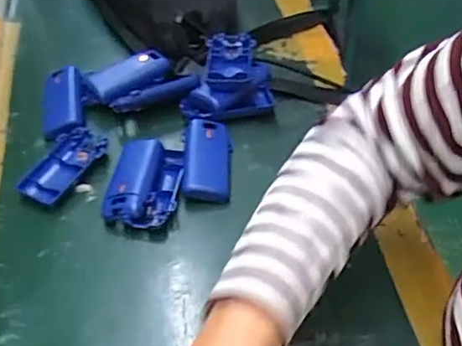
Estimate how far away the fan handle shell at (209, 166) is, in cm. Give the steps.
Opposite edges: (211, 120), (204, 201)
Actual size: about 7.7 cm
Size in the image = sqrt((211 - 204)^2 + (201 - 120)^2) = 81 px
Focal length: about 510 px
Depth = focal length * actual size / size in the image = 510 * 7.7 / 81 = 48.5 cm
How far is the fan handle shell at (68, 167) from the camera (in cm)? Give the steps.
Opposite edges: (95, 132), (30, 201)
Actual size: about 9.1 cm
Size in the image = sqrt((95 - 30)^2 + (201 - 132)^2) = 95 px
Depth = focal length * actual size / size in the image = 510 * 9.1 / 95 = 48.9 cm
